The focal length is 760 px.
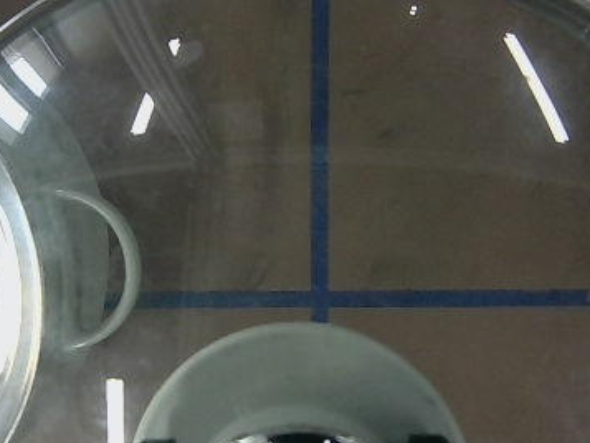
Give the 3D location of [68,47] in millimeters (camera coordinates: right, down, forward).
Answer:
(-59, -45, 194)

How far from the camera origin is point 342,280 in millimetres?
448

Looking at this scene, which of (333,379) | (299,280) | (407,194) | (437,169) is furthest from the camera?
(299,280)

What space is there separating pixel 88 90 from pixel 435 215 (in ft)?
0.877

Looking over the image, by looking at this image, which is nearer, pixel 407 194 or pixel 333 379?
pixel 333 379

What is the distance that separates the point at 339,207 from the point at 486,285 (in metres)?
0.099

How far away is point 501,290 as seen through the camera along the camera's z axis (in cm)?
45.3

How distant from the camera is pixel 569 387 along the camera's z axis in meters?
0.463

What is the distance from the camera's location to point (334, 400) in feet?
0.488

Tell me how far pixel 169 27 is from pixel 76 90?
31mm

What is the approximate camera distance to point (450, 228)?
44.2 centimetres

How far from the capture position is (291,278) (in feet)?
1.471

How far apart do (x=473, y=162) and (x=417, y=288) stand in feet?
0.350

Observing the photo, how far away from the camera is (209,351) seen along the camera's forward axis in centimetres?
15.8

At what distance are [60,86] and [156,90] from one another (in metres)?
0.031

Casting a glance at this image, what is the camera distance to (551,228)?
44.6cm

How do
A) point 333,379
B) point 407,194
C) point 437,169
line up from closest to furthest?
point 333,379, point 437,169, point 407,194

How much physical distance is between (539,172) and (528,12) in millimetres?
192

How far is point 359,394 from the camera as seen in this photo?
0.151 metres

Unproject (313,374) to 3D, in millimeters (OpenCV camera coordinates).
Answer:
(3, 30, 152)

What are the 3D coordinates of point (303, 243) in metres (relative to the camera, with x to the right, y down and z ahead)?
(0.005, 0.013, 0.448)

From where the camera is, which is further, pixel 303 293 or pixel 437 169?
pixel 303 293

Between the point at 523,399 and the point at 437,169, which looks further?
the point at 523,399
